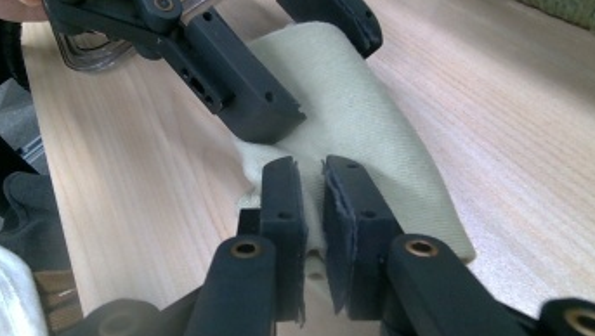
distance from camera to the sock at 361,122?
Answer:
Its depth is about 9.3 centimeters.
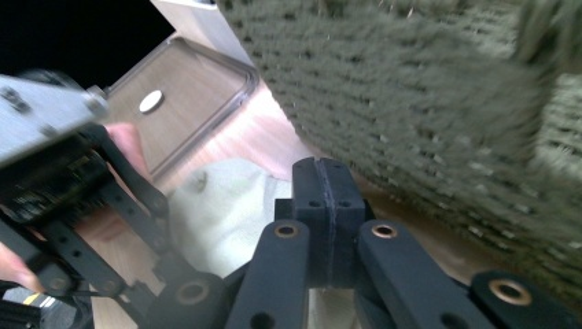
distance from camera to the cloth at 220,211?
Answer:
Its depth is about 20.7 centimeters.
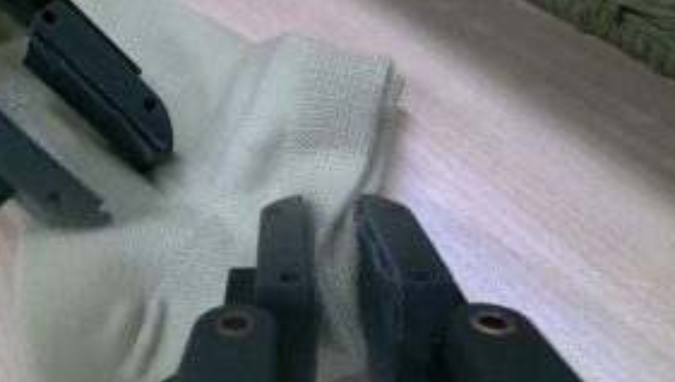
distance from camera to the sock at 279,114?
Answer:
Its depth is about 10.1 centimeters.
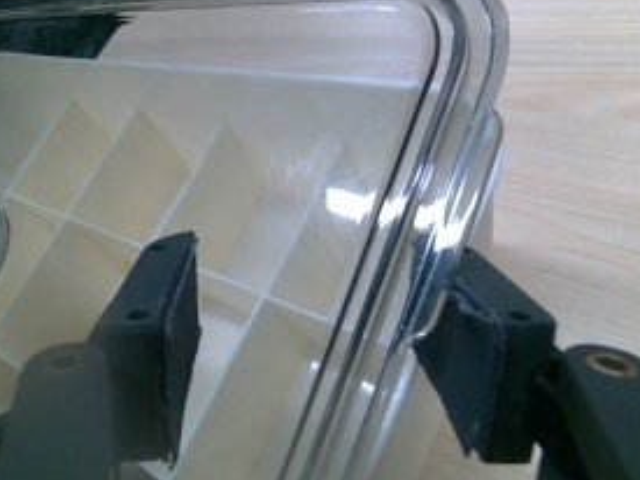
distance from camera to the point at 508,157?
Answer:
Its depth is about 21.7 centimeters.
